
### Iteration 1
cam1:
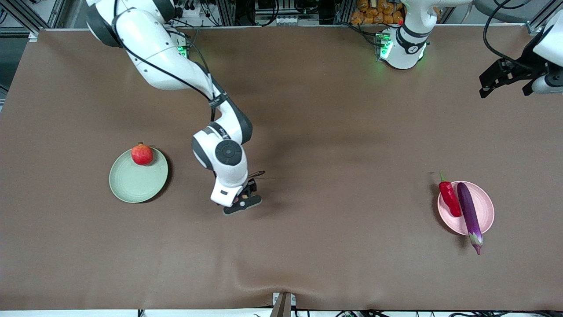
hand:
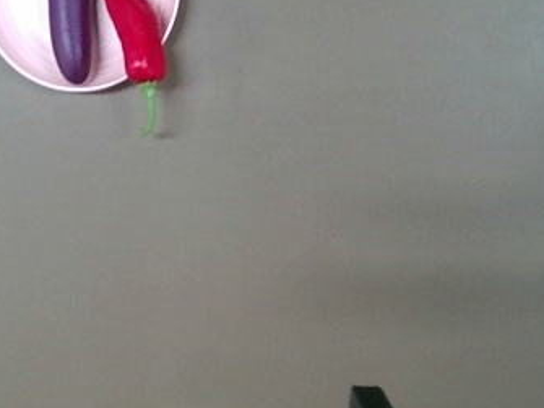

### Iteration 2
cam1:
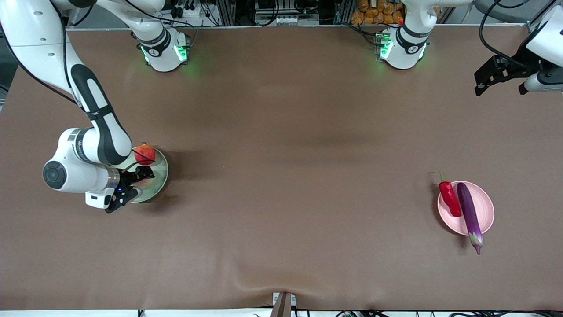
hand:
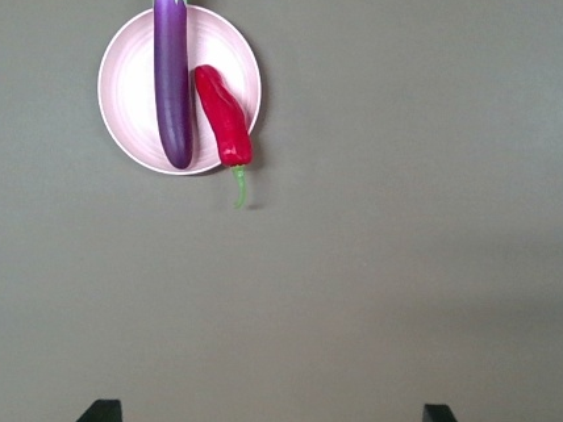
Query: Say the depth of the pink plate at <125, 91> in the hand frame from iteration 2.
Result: approximately 65 cm
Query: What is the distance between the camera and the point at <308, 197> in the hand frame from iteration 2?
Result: approximately 64 cm
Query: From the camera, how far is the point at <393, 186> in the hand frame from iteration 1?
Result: approximately 64 cm
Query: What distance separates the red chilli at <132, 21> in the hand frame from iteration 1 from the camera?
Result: approximately 56 cm
